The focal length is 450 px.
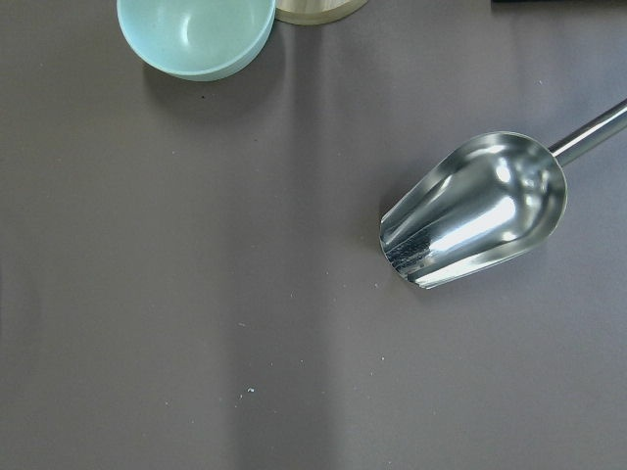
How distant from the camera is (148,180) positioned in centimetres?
42.2

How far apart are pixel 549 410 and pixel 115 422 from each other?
0.38 m

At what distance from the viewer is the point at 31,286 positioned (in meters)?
0.43

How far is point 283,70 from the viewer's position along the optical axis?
415mm

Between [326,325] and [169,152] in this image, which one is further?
[169,152]

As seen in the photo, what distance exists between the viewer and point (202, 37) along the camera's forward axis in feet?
1.36

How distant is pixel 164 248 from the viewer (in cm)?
41.5

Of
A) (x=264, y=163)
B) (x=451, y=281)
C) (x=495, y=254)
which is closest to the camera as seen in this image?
(x=495, y=254)

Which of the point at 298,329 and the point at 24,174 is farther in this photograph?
the point at 24,174

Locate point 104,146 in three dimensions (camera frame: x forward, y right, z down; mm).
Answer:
(429, -199, -83)

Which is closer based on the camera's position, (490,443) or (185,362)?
(490,443)

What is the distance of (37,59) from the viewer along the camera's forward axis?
0.44 m

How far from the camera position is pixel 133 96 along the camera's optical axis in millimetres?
429

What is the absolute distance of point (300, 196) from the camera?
1.329 ft

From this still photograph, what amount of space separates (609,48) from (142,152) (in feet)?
1.39

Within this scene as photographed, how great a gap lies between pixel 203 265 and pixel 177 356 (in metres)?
0.09

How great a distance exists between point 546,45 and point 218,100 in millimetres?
292

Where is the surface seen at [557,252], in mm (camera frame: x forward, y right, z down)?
(378, 203, 16)

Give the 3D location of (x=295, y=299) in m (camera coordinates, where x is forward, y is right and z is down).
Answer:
(0.399, -0.017, 0.058)

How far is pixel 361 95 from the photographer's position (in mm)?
405

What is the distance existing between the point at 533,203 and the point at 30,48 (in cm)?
48.7

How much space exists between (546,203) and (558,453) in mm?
205

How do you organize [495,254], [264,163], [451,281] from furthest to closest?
[264,163] → [451,281] → [495,254]
